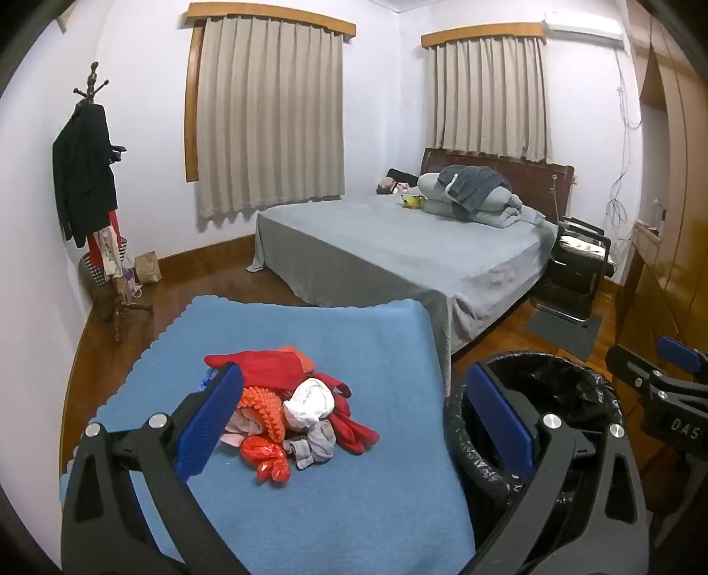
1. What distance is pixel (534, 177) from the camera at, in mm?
approx. 2013 millimetres
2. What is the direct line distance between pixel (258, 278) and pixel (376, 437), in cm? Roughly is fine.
approx. 191 centimetres
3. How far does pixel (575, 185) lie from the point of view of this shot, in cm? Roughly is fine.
approx. 176 centimetres
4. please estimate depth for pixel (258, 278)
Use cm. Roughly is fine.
approx. 203 centimetres
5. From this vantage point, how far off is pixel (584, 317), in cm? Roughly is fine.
approx. 139 centimetres
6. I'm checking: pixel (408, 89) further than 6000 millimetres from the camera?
no
